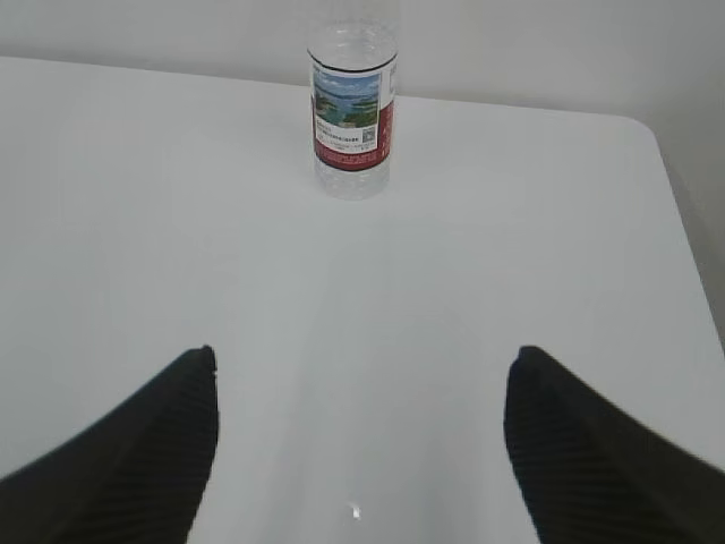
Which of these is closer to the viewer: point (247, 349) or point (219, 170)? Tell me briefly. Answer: Point (247, 349), it seems.
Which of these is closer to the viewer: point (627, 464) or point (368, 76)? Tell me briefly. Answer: Point (627, 464), it seems.
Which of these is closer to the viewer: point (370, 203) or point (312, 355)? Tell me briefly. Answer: Point (312, 355), it seems.
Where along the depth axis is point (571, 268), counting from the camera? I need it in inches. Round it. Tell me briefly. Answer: About 17 inches.
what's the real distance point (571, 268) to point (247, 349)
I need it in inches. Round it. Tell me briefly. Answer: 10 inches
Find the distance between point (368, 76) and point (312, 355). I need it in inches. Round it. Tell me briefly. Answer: I'd say 7 inches.
